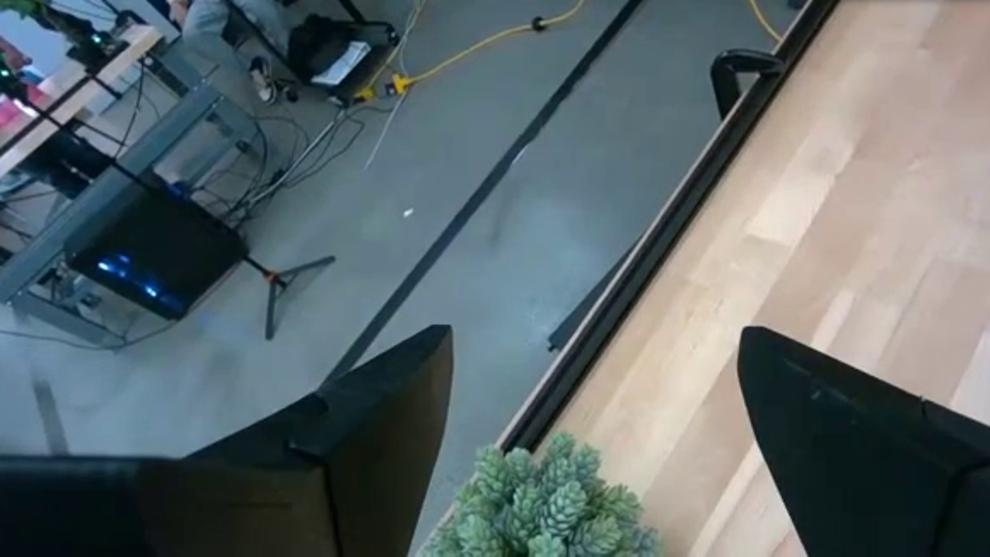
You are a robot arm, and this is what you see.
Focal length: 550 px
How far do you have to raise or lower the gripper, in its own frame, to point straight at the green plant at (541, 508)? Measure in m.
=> down: 0.187
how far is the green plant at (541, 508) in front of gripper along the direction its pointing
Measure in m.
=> 0.149
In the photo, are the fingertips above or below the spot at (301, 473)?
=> above
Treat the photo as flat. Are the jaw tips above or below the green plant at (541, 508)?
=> above
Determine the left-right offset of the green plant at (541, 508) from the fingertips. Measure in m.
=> left: 0.004
